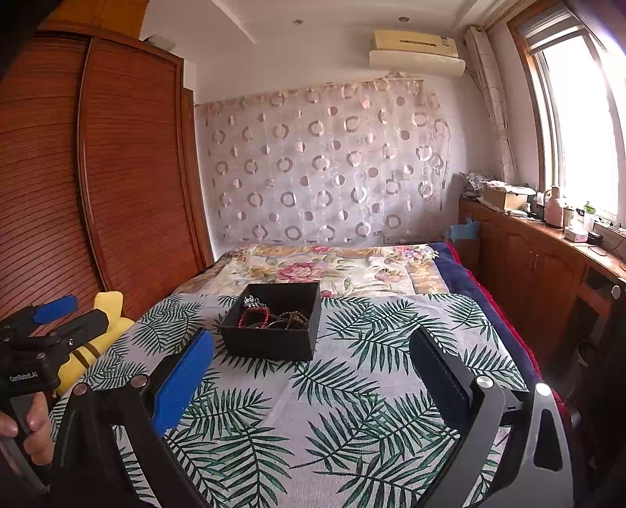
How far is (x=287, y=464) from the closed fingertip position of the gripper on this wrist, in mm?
165

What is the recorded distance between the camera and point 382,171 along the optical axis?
1941mm

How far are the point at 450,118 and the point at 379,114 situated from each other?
2.247 ft

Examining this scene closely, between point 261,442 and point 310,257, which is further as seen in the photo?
point 310,257

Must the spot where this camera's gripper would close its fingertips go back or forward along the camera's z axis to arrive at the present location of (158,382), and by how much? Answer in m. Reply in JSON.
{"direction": "back", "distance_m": 0.067}

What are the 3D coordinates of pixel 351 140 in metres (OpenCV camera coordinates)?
(0.345, -1.068, 1.877)

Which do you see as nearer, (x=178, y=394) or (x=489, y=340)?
(x=178, y=394)

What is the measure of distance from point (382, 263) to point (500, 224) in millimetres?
946

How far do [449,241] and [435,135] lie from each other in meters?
0.966

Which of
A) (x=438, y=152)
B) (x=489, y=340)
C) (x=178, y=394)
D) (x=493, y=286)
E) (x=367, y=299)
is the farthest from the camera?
(x=438, y=152)

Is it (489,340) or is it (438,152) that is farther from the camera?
(438,152)

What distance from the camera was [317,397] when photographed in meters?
0.251

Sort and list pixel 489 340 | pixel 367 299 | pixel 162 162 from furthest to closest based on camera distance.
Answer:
pixel 162 162, pixel 367 299, pixel 489 340

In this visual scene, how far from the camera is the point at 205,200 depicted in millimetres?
2259

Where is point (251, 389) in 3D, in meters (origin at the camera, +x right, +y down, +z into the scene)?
(-0.076, 0.159, 0.269)

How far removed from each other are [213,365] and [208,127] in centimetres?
239.9

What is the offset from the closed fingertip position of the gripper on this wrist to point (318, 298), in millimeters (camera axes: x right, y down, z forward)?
(10, 17, 245)

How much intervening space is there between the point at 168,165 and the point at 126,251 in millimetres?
545

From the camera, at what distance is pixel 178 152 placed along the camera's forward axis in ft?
3.796

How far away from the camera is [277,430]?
0.695 ft

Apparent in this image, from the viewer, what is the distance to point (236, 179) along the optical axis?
214.2cm

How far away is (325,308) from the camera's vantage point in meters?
0.429

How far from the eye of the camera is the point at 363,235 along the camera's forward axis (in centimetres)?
218.5

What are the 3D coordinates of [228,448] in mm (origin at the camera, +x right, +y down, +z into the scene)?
(-88, 194, 187)

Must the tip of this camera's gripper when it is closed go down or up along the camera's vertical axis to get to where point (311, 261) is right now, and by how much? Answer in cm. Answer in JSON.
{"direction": "up", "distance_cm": 5.1}

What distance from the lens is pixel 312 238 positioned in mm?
2269

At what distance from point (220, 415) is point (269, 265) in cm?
118.0
